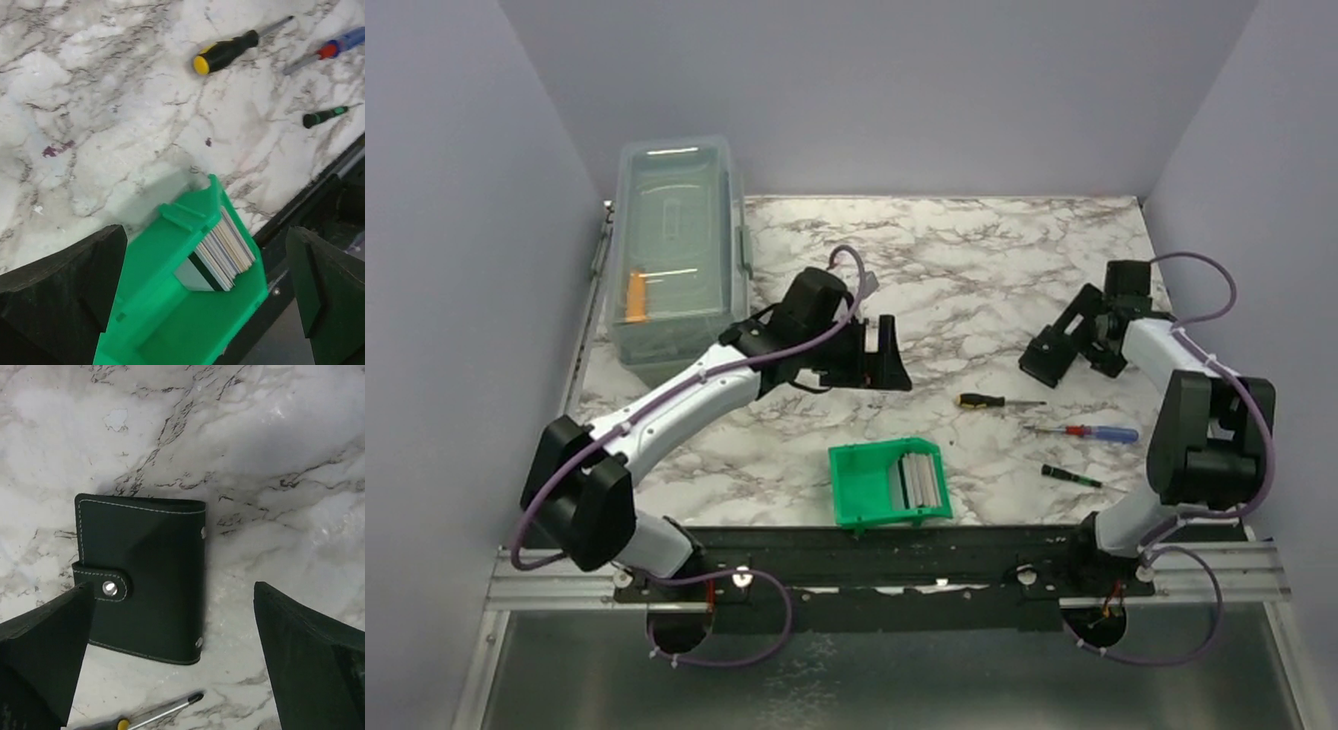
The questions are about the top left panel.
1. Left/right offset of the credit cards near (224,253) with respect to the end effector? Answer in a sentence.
The left-right offset of the credit cards near (224,253) with respect to the end effector is 1.2 centimetres to the right.
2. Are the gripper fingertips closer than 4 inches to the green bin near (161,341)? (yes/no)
no
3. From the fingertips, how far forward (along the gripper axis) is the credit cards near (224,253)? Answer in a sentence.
Looking down the gripper's axis, the fingertips are behind the credit cards near (224,253) by 7.1 centimetres.
